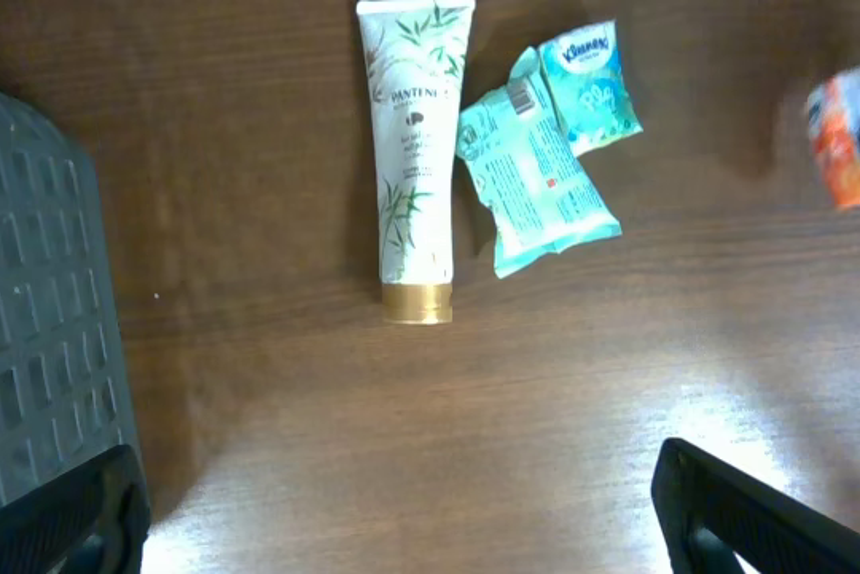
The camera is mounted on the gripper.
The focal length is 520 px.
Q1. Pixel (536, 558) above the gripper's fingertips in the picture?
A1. no

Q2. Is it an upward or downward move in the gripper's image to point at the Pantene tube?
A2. up

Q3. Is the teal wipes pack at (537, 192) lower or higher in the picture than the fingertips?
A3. higher

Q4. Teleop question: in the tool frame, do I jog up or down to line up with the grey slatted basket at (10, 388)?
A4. down

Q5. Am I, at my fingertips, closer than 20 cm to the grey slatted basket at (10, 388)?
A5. no

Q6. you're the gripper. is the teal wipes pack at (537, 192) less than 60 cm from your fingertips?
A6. yes

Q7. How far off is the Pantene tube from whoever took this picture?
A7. ~32.9 cm

